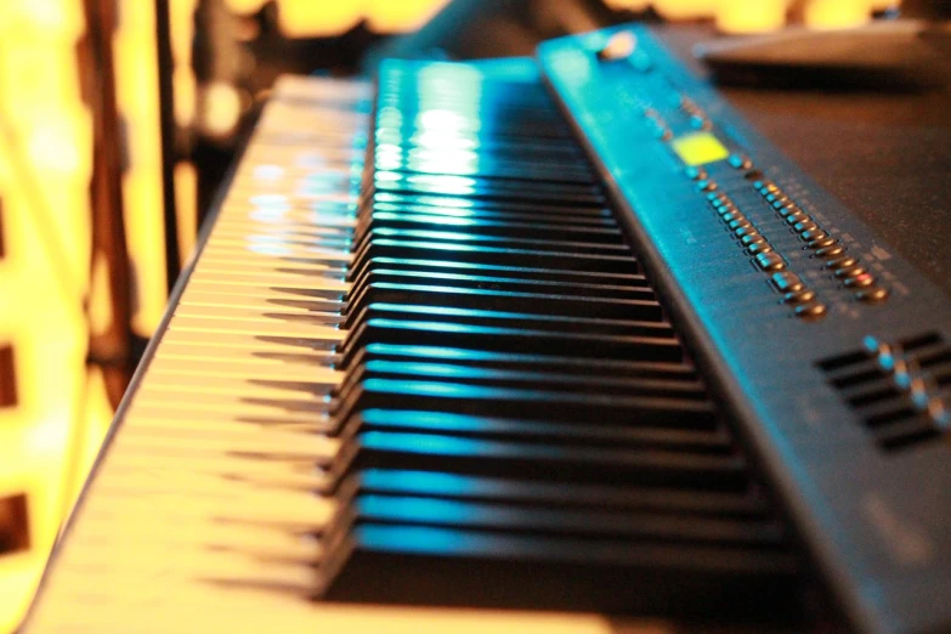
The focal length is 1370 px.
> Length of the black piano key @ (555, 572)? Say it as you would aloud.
One hundred three millimetres
